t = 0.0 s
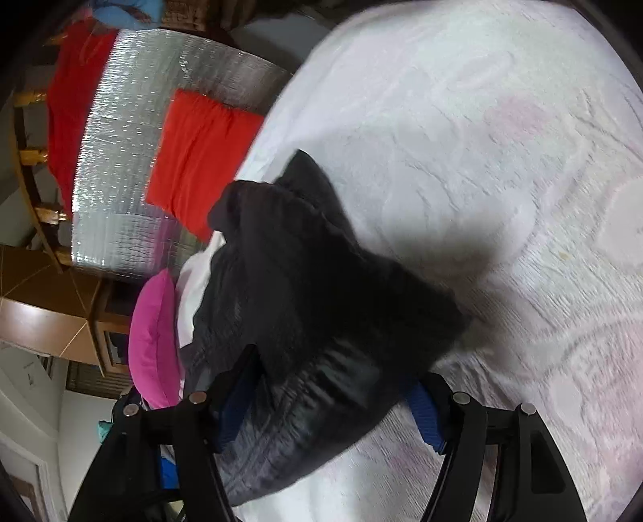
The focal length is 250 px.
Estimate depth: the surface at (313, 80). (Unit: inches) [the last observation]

10.4 in

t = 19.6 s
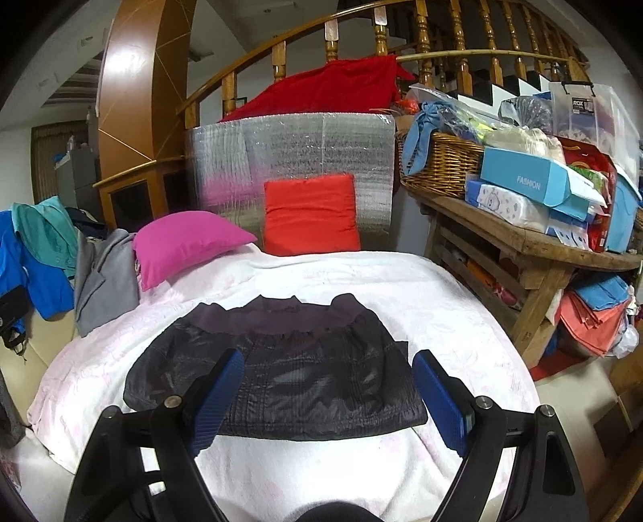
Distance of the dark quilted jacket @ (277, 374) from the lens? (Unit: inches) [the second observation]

13.6 in

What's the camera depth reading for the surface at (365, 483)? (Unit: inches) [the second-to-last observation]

4.3 in

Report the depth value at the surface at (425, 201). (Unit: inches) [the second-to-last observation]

4.5 in

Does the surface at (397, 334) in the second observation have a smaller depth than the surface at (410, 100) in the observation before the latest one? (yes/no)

no

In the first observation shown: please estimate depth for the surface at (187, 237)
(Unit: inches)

33.0 in

